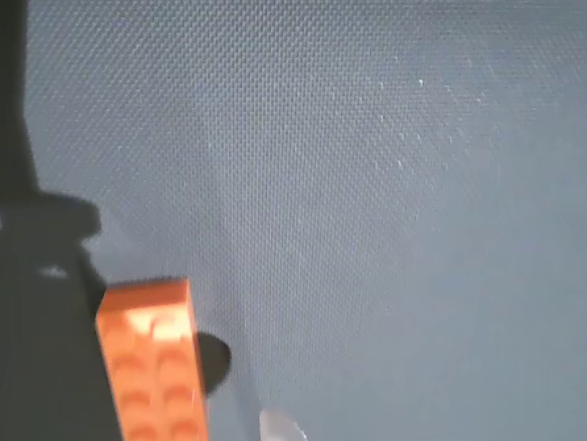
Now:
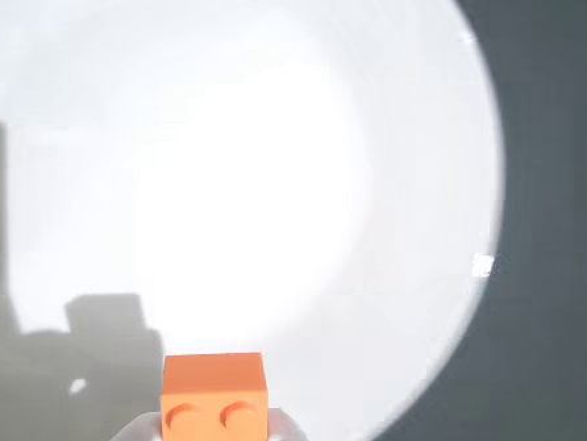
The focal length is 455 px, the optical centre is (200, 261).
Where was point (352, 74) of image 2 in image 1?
out of view
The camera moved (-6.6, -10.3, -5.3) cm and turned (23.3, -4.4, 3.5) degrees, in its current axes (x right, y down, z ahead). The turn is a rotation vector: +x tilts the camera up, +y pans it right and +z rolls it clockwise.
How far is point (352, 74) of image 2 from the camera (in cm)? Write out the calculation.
Match in image 1: out of view, so can't triangulate
Estimated depth ≈ 14.1 cm
